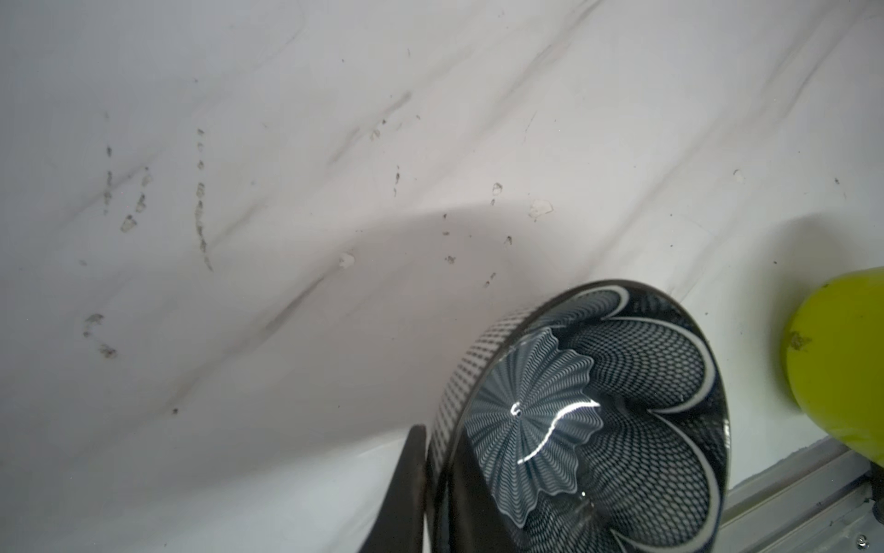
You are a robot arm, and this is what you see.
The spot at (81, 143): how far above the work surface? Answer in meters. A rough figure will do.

~0.00 meters

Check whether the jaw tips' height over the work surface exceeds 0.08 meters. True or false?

False

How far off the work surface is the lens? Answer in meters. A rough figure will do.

~0.13 meters

